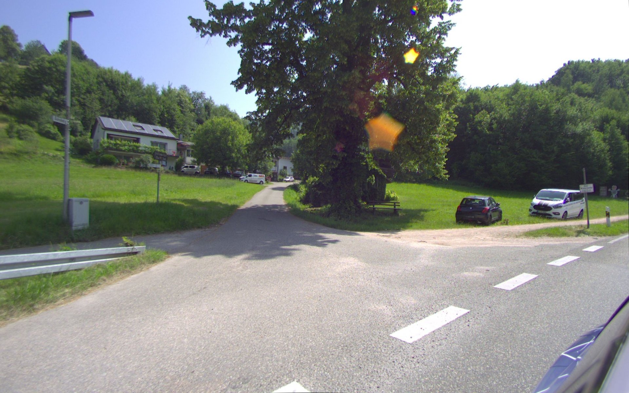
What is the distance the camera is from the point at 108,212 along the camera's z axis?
1053 cm

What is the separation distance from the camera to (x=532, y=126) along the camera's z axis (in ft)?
159

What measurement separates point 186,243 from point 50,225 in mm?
3634

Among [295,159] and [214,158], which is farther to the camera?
[214,158]

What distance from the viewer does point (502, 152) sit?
4742 cm

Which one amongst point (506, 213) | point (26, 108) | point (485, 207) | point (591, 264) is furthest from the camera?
point (26, 108)

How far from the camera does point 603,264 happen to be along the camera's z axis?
7.07m

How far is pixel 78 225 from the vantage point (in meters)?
9.23

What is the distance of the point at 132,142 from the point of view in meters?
58.6

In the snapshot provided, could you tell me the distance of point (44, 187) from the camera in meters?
18.4

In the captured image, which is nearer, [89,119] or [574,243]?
[574,243]

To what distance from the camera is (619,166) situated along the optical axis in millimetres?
51255

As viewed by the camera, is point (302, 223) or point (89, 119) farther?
point (89, 119)

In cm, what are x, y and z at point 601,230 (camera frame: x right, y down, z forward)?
(1195, 150, 1333)

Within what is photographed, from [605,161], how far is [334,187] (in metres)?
49.7

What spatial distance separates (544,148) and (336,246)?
168 feet

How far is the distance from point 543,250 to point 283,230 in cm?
814

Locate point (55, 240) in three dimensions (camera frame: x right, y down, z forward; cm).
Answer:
(-674, 123, 860)

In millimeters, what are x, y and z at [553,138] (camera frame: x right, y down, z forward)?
(35933, -7750, 48092)

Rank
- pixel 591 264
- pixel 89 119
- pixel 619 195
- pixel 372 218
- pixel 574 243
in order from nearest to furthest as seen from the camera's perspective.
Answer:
pixel 591 264 < pixel 574 243 < pixel 372 218 < pixel 619 195 < pixel 89 119

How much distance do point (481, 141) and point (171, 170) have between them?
177ft

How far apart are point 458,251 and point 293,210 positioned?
1316 centimetres

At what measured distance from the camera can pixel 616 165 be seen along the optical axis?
5018 centimetres
